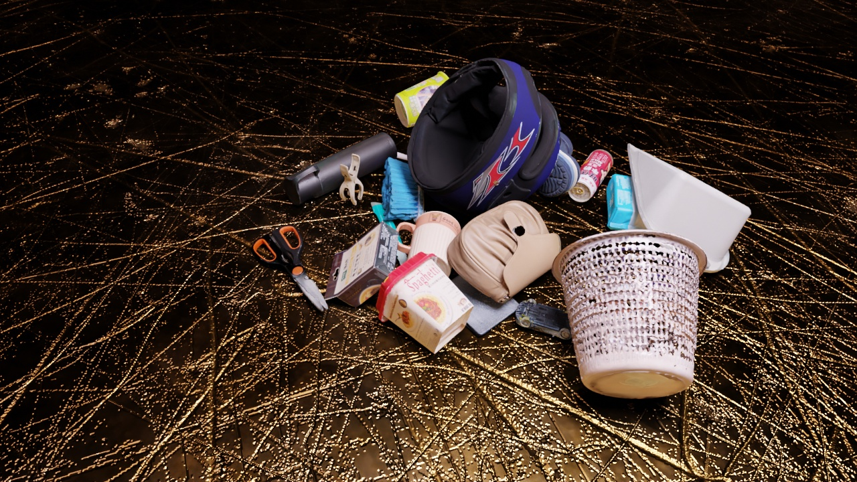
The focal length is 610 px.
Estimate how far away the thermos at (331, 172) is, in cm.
125.0
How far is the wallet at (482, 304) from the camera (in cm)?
104.3
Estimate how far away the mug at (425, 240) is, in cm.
108.5
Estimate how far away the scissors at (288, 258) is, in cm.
106.9
